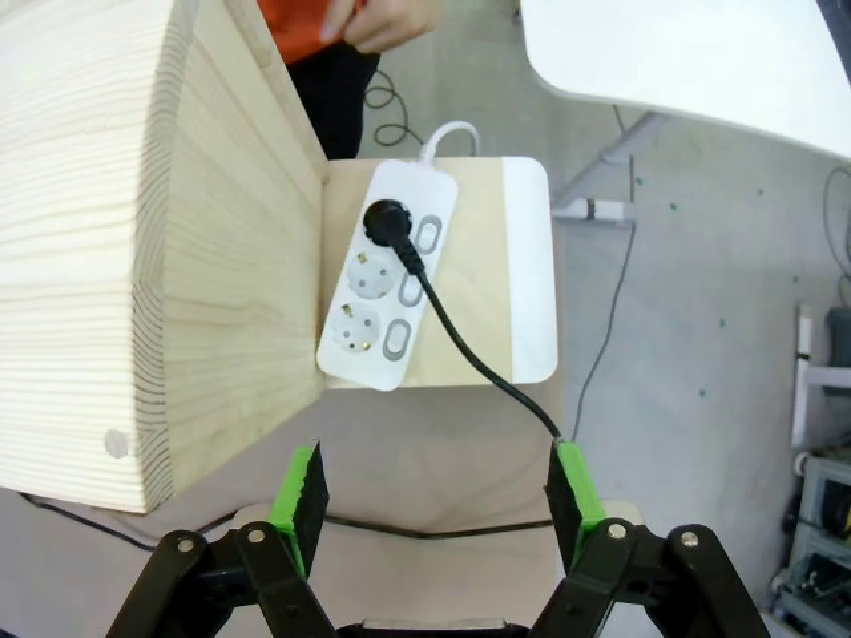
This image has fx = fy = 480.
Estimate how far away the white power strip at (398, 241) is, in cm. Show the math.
Physical size ≈ 18.1 cm
Edges: (354, 382), (423, 164)
Apparent size = sqrt((423 - 354)^2 + (382 - 164)^2) = 229 px
Distance = focal length * physical size / apparent size = 480 * 18.1 / 229 = 37.9 cm
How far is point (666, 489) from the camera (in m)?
1.39
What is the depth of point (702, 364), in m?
1.41
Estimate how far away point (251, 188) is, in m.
0.21
